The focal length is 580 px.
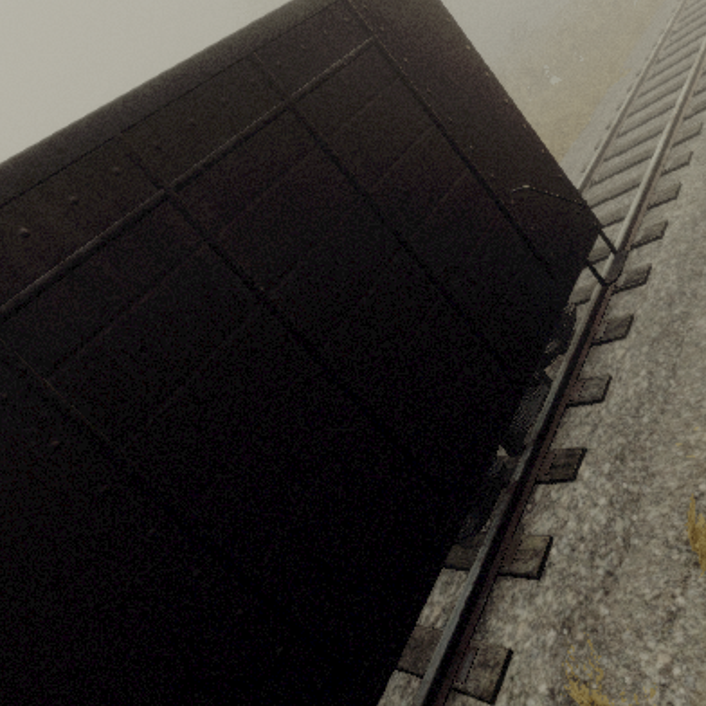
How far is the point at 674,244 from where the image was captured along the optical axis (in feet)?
24.8

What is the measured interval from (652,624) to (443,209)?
3.48 metres

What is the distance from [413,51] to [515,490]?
4.27 meters

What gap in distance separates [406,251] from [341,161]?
2.85ft

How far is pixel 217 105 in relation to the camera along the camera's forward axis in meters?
3.82

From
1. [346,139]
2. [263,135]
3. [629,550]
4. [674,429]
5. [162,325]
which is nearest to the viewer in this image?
[162,325]

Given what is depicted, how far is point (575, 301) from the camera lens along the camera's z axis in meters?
8.04

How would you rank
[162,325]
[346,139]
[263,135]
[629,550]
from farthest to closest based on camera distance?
1. [629,550]
2. [346,139]
3. [263,135]
4. [162,325]

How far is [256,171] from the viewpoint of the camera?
390cm

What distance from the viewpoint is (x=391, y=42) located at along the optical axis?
200 inches

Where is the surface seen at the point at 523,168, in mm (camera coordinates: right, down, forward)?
(1732, -1914, 5863)

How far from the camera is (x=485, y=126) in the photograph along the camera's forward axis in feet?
18.5

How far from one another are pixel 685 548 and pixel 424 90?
433 centimetres

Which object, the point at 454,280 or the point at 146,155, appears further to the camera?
the point at 454,280

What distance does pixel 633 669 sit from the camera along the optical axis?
4120 mm

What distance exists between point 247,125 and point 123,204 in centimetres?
115

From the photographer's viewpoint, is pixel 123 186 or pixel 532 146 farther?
pixel 532 146

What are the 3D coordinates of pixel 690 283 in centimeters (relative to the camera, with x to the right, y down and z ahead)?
(394, -85, 687)

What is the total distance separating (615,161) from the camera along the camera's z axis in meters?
11.3

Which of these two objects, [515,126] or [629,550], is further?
[515,126]

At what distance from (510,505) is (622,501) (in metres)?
0.96

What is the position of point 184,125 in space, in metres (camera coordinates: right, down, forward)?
(-1.10, -1.50, 3.64)

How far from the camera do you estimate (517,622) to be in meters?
4.83
